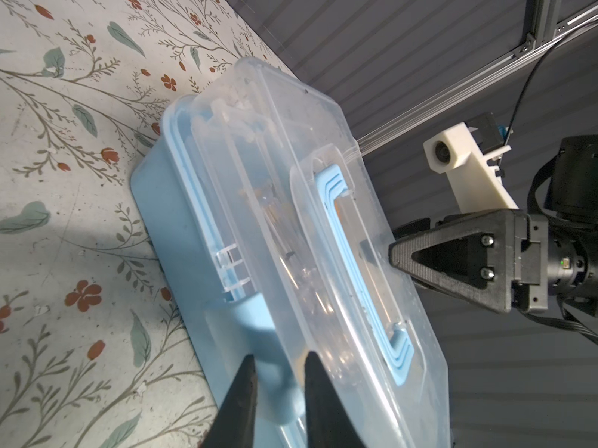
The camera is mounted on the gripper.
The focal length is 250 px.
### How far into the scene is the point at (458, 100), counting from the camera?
71.5 cm

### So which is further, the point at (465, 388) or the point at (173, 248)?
the point at (465, 388)

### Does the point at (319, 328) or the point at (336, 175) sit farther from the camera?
the point at (336, 175)

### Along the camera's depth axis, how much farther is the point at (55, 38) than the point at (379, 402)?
4.5 cm

